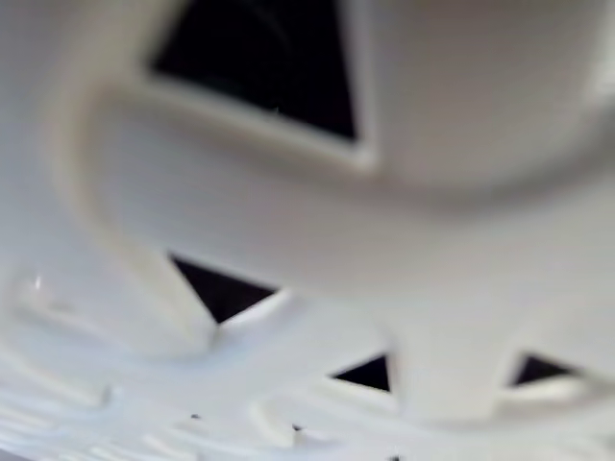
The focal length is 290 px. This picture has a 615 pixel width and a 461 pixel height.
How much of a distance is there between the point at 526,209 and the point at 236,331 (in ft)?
0.220

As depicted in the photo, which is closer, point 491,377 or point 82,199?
point 82,199

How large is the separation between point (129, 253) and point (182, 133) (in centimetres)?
3.3

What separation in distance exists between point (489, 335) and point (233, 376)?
69 mm

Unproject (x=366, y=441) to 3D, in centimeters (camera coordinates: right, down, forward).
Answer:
(2.4, 7.1, 10.3)

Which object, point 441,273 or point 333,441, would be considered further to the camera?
point 333,441

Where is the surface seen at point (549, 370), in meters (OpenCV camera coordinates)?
(0.070, 0.036, 0.080)

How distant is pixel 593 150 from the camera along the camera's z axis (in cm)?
4.0

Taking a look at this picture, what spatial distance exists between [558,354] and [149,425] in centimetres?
13.7

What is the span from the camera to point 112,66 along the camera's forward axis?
1.62 inches

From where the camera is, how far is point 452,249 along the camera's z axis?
0.051m

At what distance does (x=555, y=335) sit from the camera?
62mm

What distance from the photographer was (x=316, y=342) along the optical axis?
72 mm

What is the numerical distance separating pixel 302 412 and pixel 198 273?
6.6 centimetres

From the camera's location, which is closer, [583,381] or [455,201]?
[455,201]

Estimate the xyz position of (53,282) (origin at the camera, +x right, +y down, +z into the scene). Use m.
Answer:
(-0.060, 0.010, 0.070)

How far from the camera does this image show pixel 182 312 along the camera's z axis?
73 mm

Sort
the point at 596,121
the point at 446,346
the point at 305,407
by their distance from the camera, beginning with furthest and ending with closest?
1. the point at 305,407
2. the point at 446,346
3. the point at 596,121

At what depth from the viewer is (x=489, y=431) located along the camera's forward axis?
0.091m

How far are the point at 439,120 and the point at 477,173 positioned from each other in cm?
1.0

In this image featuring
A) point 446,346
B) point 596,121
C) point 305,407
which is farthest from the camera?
point 305,407

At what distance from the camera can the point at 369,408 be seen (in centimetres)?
9.3

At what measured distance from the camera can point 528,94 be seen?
0.039 meters
